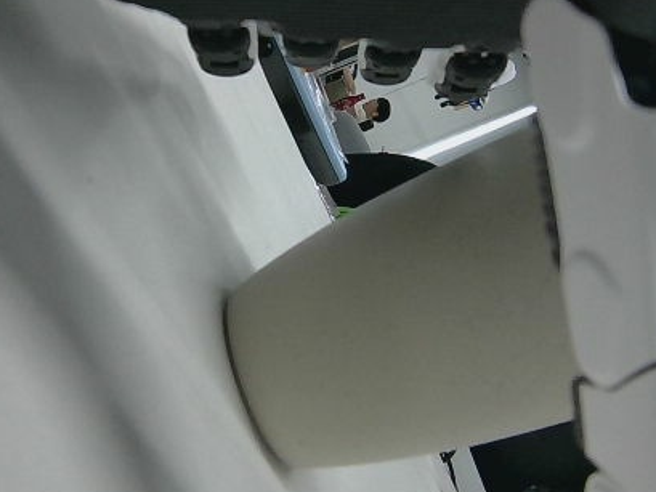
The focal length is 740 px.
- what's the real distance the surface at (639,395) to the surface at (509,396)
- Roughly 0.084 metres.
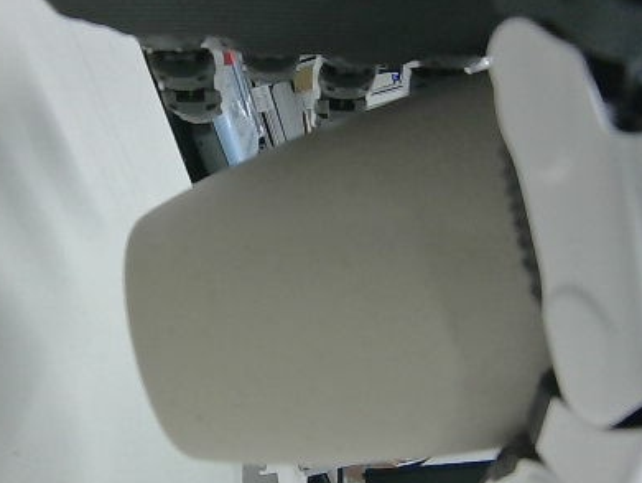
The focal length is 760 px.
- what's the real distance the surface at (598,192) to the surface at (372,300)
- Roughly 0.041 metres.
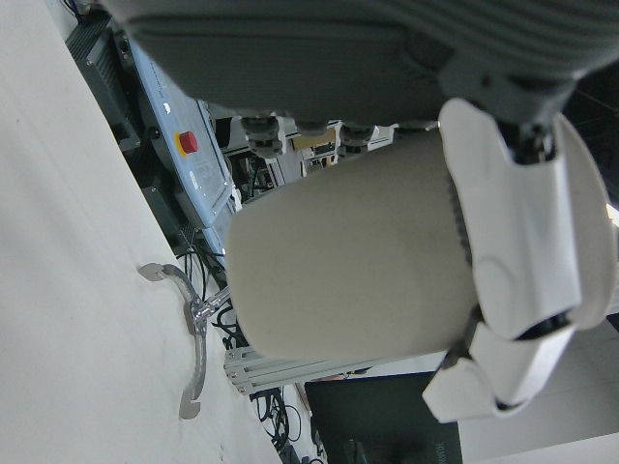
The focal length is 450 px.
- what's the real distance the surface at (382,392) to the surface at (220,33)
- Roughly 1.034 metres.
